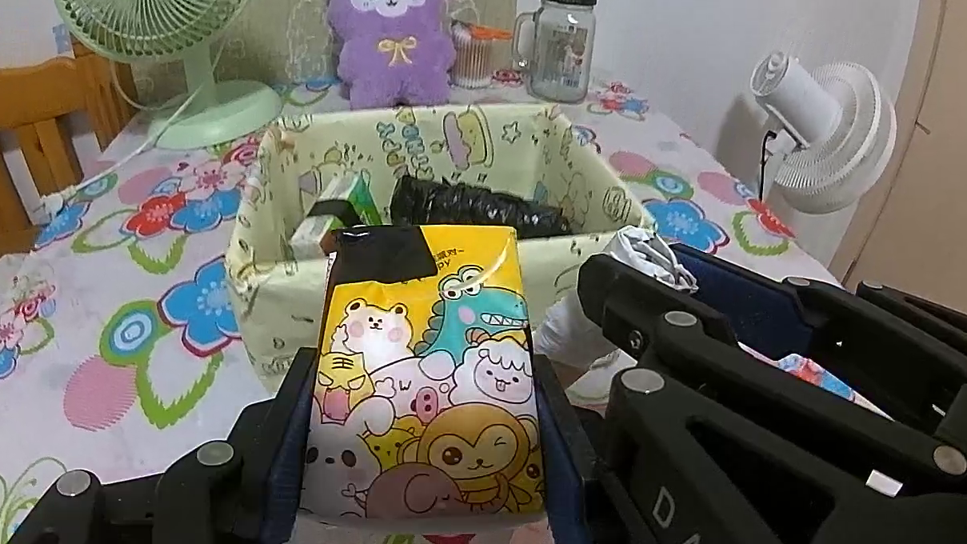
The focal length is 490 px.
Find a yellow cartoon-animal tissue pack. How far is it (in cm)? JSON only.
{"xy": [423, 402], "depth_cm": 9.5}
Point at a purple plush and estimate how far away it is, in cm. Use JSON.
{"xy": [383, 9], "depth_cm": 52.0}
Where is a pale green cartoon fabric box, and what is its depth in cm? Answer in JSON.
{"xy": [525, 150], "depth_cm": 33.4}
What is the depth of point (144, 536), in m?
0.06
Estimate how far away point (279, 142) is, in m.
0.30
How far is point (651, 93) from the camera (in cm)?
73.6
